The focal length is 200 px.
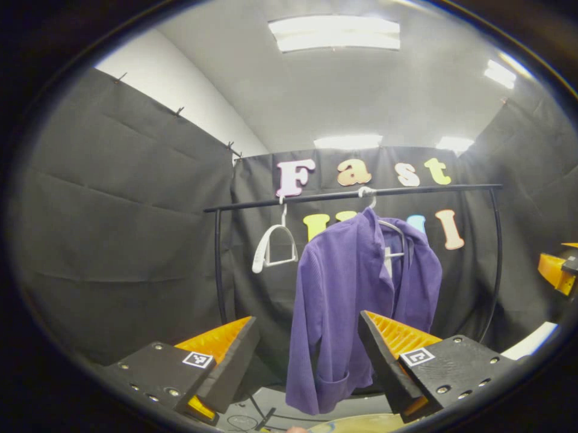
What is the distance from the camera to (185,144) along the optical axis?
39.93 inches

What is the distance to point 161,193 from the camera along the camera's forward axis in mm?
822

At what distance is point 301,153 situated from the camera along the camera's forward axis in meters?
1.439

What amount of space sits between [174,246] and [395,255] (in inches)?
37.73

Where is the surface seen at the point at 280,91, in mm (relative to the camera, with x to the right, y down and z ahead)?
(-127, -1710, 1855)

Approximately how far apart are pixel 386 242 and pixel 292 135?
2.900m

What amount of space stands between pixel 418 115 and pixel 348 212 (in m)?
2.426

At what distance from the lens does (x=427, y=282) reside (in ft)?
1.240

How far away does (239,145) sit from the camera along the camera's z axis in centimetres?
215.9

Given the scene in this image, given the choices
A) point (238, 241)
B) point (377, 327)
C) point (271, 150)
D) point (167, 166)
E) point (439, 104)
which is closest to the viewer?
point (377, 327)

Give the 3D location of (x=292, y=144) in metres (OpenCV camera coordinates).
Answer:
(0.054, -1.436, 3.172)

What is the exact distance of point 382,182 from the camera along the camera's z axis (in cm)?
120.5

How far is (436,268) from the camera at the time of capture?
0.376 m

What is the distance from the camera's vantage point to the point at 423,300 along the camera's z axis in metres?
0.369

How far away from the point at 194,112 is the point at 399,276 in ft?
6.174

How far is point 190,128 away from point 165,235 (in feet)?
2.673

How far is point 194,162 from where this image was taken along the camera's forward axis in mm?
1084

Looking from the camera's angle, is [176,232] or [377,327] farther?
[176,232]

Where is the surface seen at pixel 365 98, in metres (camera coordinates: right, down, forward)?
(0.961, -1.742, 1.909)

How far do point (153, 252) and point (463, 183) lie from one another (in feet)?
6.558

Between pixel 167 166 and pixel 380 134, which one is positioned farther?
pixel 380 134

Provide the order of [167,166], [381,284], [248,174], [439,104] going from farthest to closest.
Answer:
[439,104] > [248,174] > [167,166] > [381,284]

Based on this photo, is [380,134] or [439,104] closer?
[439,104]
